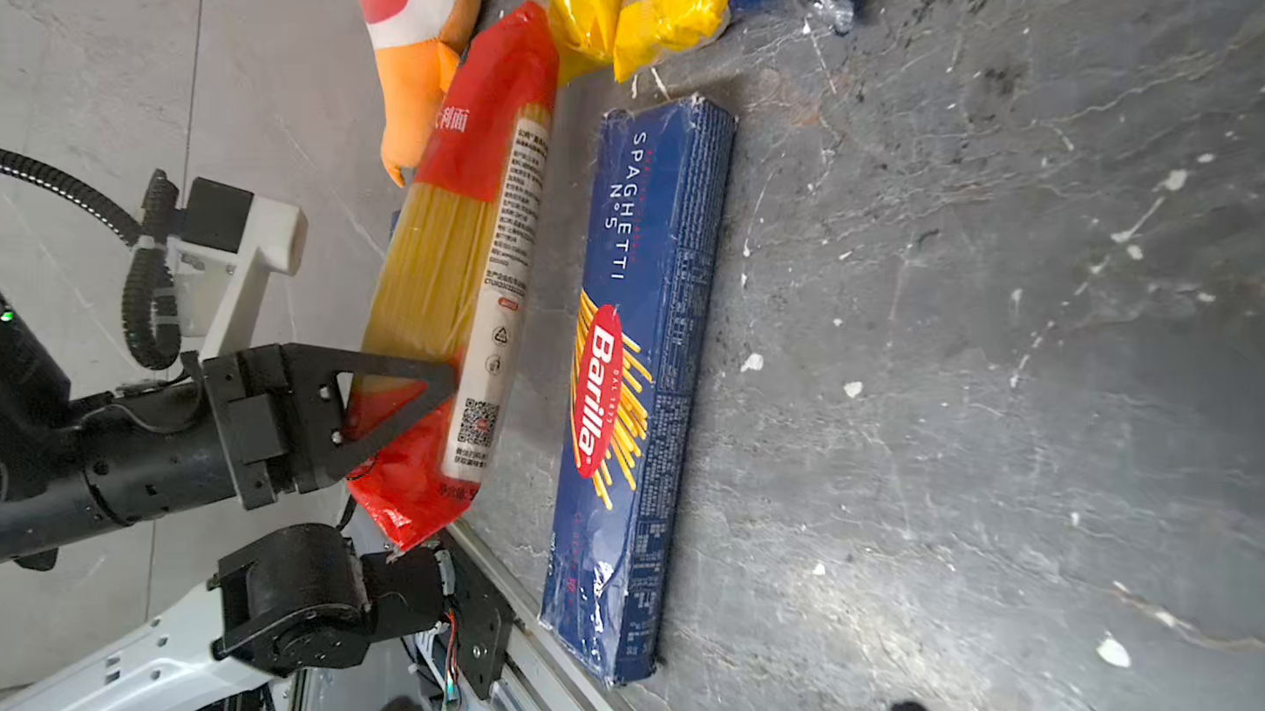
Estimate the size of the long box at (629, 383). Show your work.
Physical span ≈ 26.4 cm
Edge pixels: (587, 667), (672, 102)
Apparent span = sqrt((672 - 587)^2 + (667 - 102)^2) = 571 px
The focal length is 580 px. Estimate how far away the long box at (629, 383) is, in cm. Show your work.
Depth = focal length * physical span / apparent span = 580 * 26.4 / 571 = 26.8 cm
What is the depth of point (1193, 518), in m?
0.162
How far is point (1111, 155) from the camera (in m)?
0.179
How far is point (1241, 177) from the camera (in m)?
0.159
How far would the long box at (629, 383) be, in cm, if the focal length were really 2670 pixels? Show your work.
Depth = focal length * physical span / apparent span = 2670 * 26.4 / 571 = 123.4 cm
